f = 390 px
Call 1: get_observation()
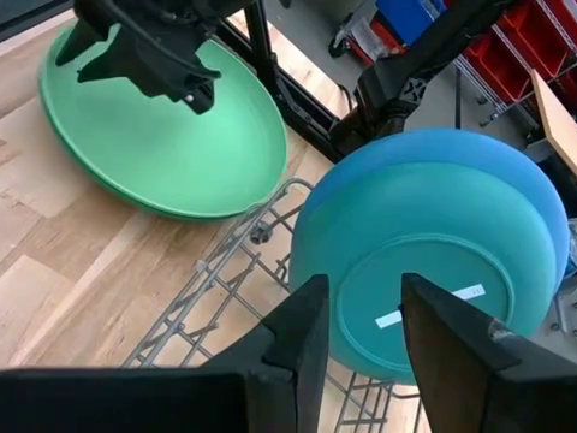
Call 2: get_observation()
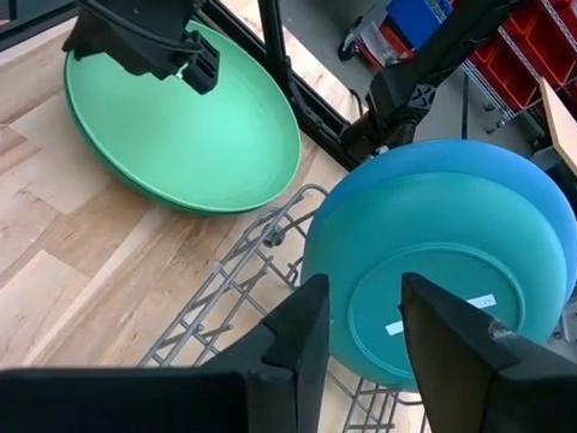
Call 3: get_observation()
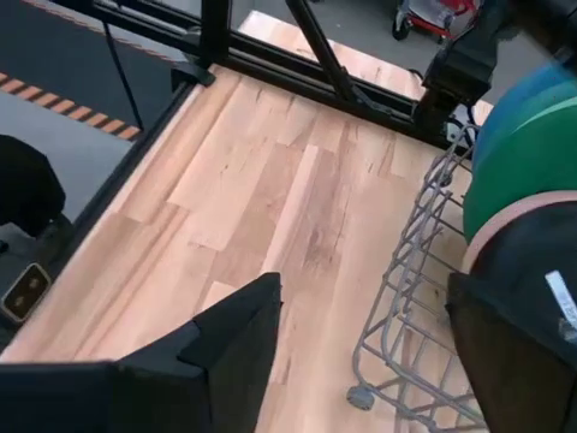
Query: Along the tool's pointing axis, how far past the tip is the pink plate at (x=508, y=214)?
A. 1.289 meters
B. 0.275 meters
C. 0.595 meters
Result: B
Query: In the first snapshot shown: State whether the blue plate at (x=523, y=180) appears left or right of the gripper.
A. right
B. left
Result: A
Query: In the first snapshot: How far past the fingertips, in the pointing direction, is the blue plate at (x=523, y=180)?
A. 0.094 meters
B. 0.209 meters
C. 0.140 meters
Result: B
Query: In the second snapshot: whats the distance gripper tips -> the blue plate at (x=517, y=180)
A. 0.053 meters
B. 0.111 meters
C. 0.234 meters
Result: C
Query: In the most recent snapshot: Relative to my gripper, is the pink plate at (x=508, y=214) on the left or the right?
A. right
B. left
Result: A
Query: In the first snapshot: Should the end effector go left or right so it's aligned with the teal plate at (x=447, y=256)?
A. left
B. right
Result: B
